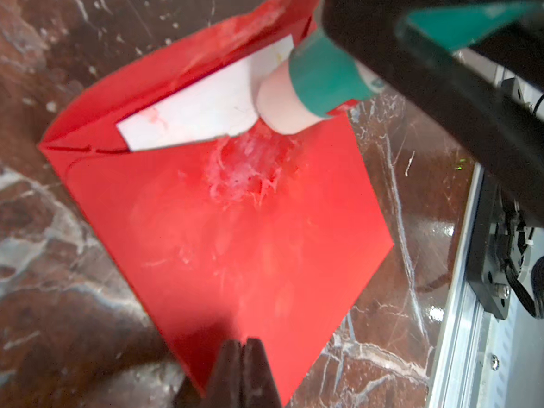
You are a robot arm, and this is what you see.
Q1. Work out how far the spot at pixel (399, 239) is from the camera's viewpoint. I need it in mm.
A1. 180 millimetres

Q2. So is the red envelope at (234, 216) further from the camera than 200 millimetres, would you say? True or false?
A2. False

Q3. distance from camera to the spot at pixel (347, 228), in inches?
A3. 5.7 inches

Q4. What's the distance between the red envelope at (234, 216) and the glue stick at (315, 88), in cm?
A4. 4.4 centimetres

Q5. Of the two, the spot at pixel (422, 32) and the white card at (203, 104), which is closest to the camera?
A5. The spot at pixel (422, 32)

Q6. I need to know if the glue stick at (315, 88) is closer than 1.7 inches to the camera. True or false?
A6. False

